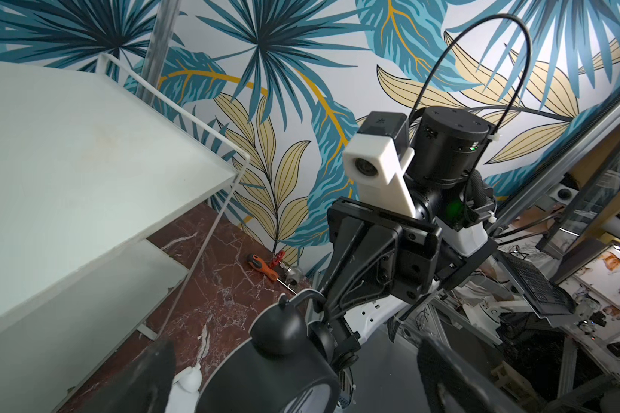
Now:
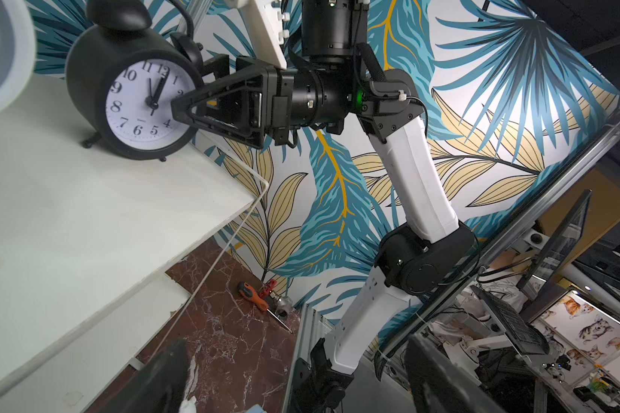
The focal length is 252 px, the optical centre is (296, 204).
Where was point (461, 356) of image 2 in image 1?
[481, 317]
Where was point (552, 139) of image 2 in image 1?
[590, 77]
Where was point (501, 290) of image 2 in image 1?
[523, 250]
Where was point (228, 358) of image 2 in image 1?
[239, 326]
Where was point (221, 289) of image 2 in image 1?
[231, 262]
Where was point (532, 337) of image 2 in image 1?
[556, 297]
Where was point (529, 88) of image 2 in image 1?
[564, 17]
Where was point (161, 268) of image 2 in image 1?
[107, 255]
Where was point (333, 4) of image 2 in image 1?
moved
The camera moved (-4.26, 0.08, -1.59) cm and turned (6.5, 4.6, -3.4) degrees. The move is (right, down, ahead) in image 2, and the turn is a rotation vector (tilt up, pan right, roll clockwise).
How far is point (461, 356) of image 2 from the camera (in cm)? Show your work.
Same point in image 1: (481, 317)
Lens distortion: small, but non-square pixels can throw off triangulation
Depth ≈ 117.0 cm
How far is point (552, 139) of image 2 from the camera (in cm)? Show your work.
Same point in image 1: (590, 77)
Lens distortion: small, but non-square pixels can throw off triangulation
Depth ≈ 63.8 cm
